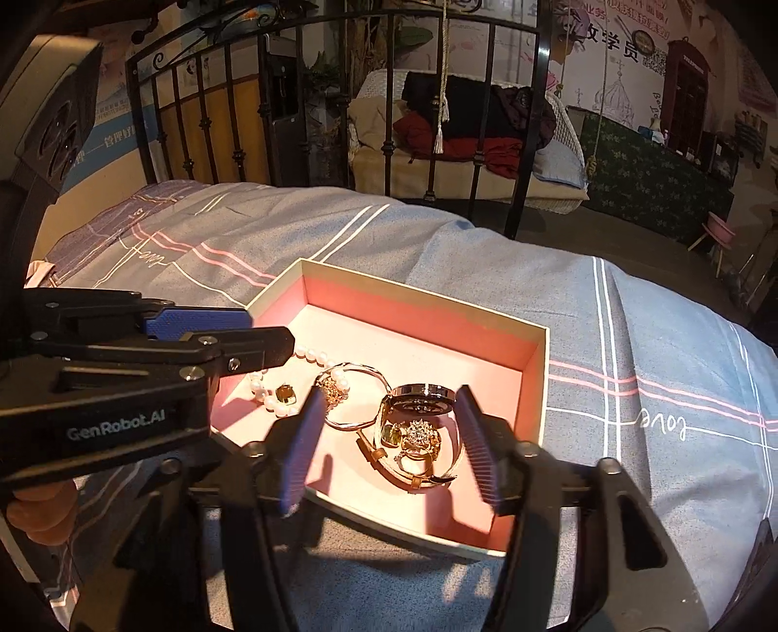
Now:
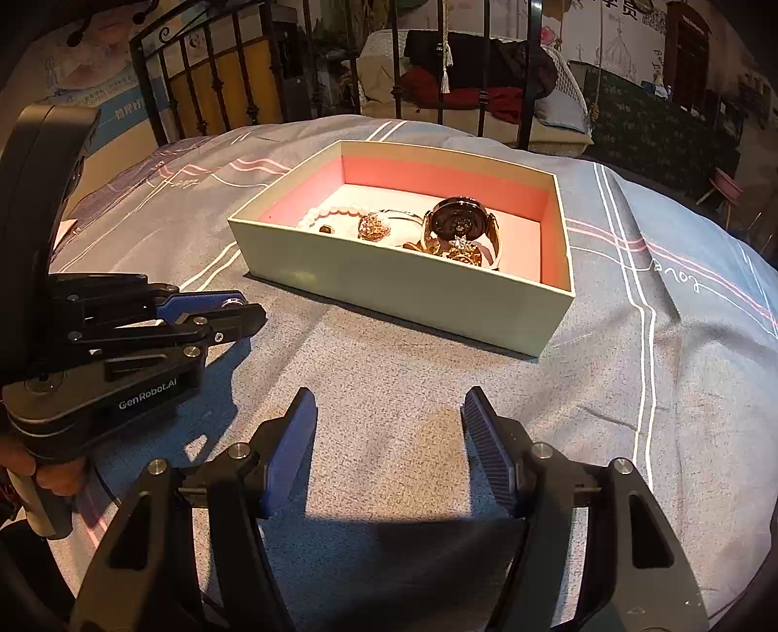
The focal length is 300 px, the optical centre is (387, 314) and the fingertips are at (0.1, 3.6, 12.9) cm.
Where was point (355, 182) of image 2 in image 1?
[318, 304]
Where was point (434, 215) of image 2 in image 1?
[393, 399]
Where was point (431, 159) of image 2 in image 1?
[404, 297]
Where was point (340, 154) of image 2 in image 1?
[301, 274]
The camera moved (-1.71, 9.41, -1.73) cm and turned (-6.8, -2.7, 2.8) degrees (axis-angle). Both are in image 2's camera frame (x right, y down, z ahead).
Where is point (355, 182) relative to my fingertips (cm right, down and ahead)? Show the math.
In image 1: (318, 304)
Lens distortion: too large to triangulate
Depth by eye ≈ 27.6 cm
Right of the camera ≈ -3.2 cm
Down from the camera ≈ -13.1 cm
Offset = (right, down, depth) - fingertips = (-3.2, -13.1, 27.6) - (0.1, 3.6, 12.9) = (-3.3, -16.7, 14.7) cm
Would the fingertips close on that exact spot? no
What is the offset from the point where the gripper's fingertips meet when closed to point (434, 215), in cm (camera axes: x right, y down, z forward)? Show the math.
In image 1: (393, 399)
Lens distortion: small
Corrected for the turn = (393, 399) rotated by (6.8, 2.7, -2.8) degrees = (410, 361)
Parallax in y = 361 - 215 = 146 px
Pixels from centre = 361 - 314 = 47 px
Depth = (focal length × move down - pixels from centre × move ahead) / parallax = (300 × 9.41 - 47 × (-1.73)) / 146 = (2823 - (-81.31)) / 146 = 2904.31 / 146 = 19.9 cm
Right of the camera ≈ 3.3 cm
Down from the camera ≈ -6.9 cm
Offset = (right, down, depth) - fingertips = (3.3, -6.9, 19.9) - (0.1, 3.6, 12.9) = (3.2, -10.5, 7.0) cm
Would the fingertips close on that exact spot? no
